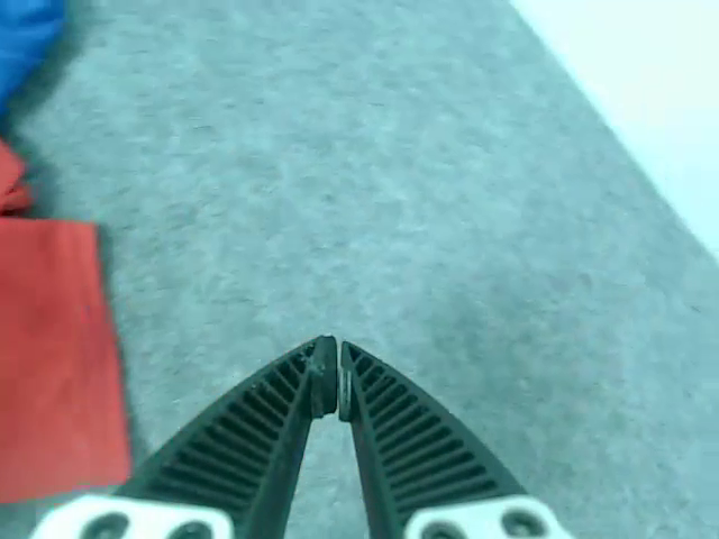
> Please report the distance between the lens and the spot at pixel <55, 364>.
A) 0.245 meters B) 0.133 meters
A
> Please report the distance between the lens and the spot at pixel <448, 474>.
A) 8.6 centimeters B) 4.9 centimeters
A
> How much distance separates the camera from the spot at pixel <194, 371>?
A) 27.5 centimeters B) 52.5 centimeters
A
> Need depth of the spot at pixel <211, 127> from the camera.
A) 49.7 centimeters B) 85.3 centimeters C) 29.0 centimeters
C
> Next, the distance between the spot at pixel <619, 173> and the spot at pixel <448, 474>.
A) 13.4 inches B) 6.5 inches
A
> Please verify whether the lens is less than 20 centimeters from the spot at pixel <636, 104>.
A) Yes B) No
B
